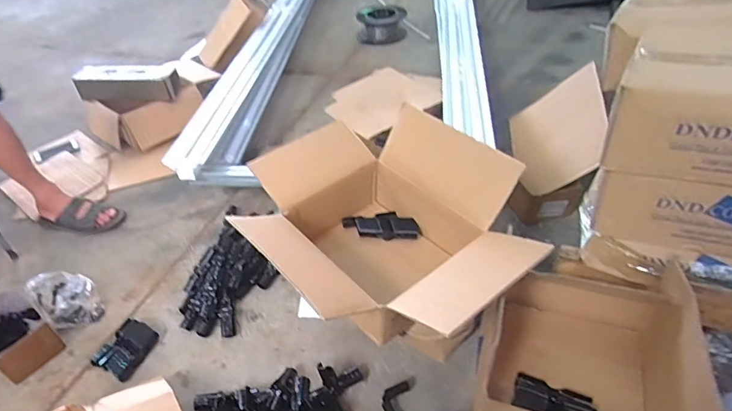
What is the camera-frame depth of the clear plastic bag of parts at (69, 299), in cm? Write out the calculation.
Edge pixels: (31, 299), (102, 300)
True span across the line of sight: about 18.5 cm
Span in pixels = sqrt((102 - 31)^2 + (300 - 299)^2) = 71 px
Focal length: about 460 px
Depth = focal length * true span / span in pixels = 460 * 18.5 / 71 = 119.9 cm
